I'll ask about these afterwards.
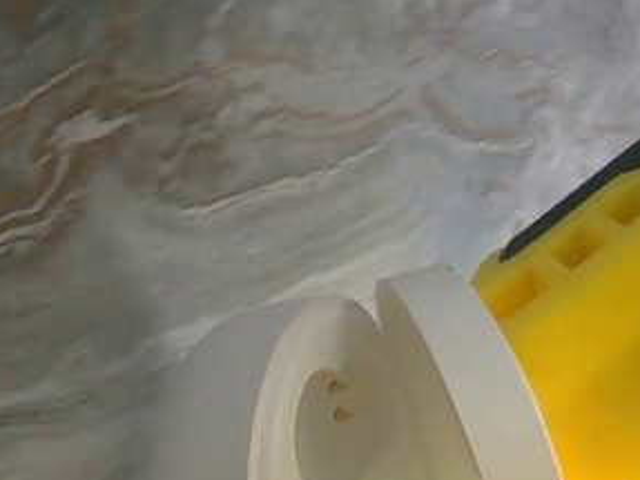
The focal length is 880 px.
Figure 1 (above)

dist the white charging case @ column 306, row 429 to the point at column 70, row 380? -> Between the white charging case @ column 306, row 429 and the point at column 70, row 380, the distance is 2.8 cm.
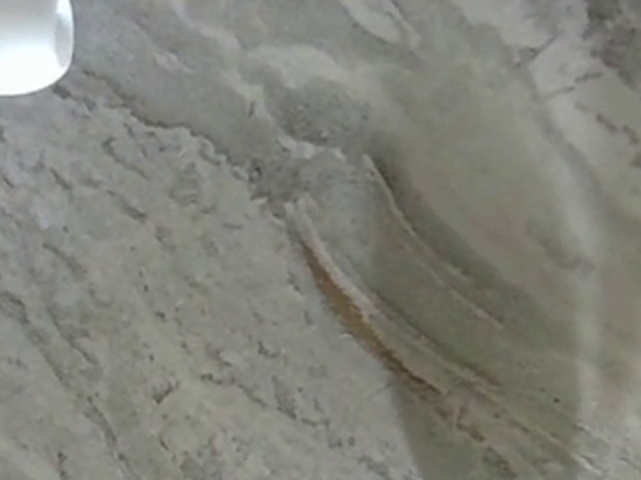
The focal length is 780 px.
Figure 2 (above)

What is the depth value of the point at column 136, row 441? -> The point at column 136, row 441 appears at a camera distance of 9.5 cm.
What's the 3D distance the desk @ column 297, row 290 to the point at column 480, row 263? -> The actual distance between the desk @ column 297, row 290 and the point at column 480, row 263 is close to 2.0 cm.
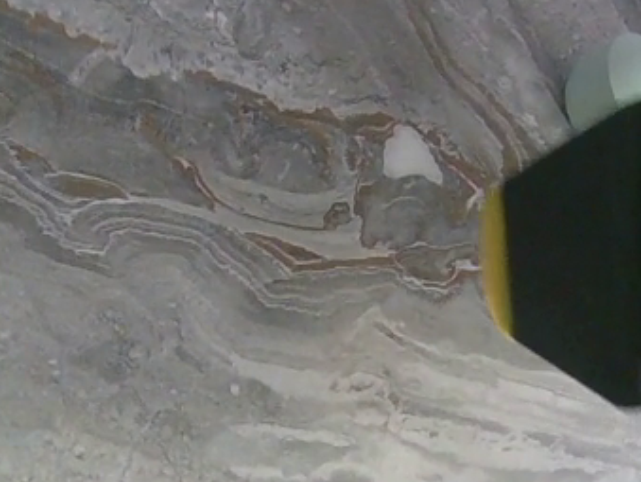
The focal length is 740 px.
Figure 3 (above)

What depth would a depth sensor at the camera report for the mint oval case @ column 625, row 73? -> The z-distance from the camera to the mint oval case @ column 625, row 73 is 24.9 cm.
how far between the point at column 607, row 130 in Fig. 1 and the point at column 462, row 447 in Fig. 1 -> The direct distance between the point at column 607, row 130 in Fig. 1 and the point at column 462, row 447 in Fig. 1 works out to 18.1 cm.
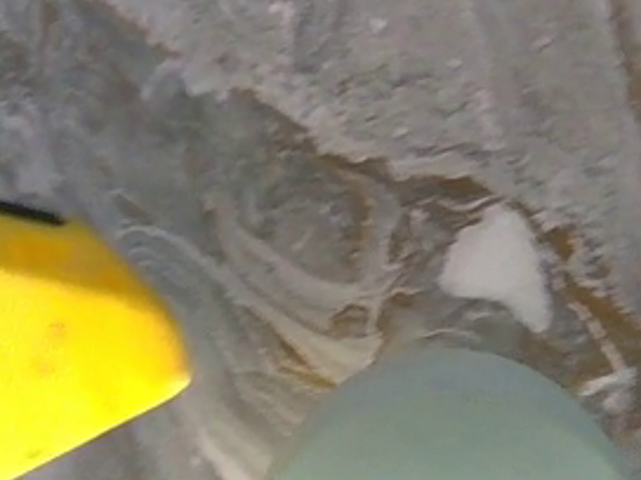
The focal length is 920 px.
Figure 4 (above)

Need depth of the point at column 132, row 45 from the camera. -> The z-distance from the camera to the point at column 132, row 45 is 20.8 cm.
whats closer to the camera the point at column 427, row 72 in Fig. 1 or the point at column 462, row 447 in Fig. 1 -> Between the point at column 427, row 72 in Fig. 1 and the point at column 462, row 447 in Fig. 1, the lens is nearest to the point at column 462, row 447 in Fig. 1.
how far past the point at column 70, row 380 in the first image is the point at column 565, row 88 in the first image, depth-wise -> The depth of the point at column 565, row 88 in the first image minus the depth of the point at column 70, row 380 in the first image comes out to 11.7 cm.
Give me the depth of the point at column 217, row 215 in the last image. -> The camera sees the point at column 217, row 215 in the last image at a depth of 19.4 cm.
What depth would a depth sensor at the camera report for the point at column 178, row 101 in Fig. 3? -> Measured from the camera, the point at column 178, row 101 in Fig. 3 is 19.4 cm away.
